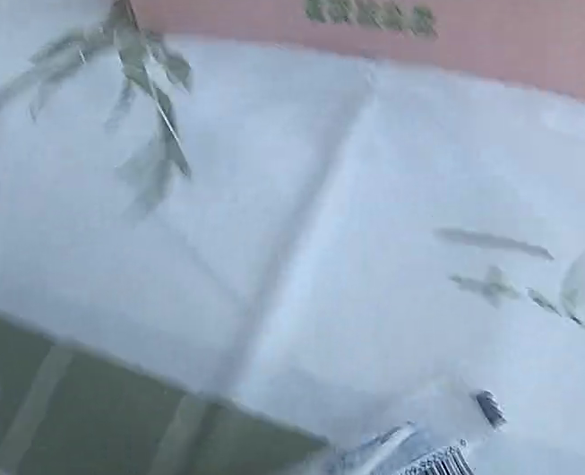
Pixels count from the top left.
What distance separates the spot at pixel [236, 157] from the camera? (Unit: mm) 231 millimeters
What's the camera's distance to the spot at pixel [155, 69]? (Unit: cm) 26 centimeters
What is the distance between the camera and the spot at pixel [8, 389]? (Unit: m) 0.19 meters
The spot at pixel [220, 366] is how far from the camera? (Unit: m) 0.19 meters
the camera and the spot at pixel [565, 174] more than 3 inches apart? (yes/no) yes
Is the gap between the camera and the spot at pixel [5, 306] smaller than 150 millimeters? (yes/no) no
